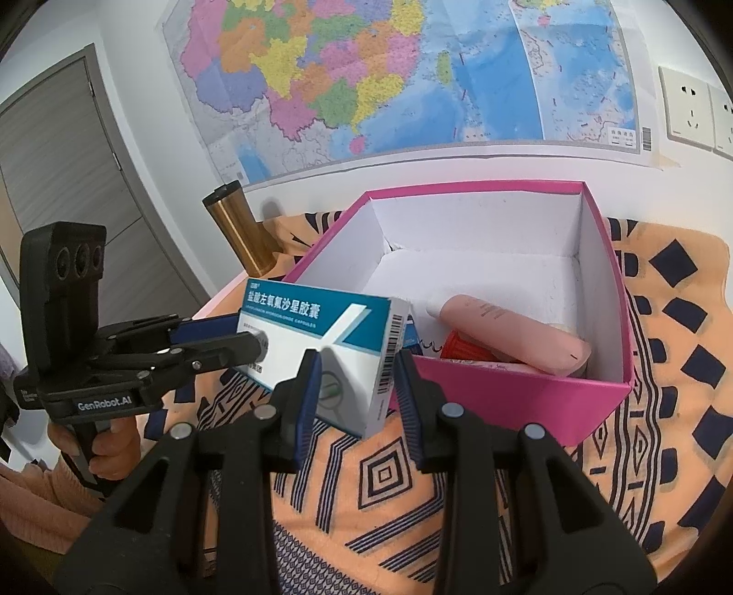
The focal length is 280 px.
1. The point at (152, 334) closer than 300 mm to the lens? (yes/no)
yes
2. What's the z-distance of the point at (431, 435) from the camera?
2.8 in
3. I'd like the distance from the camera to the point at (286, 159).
20.2 in
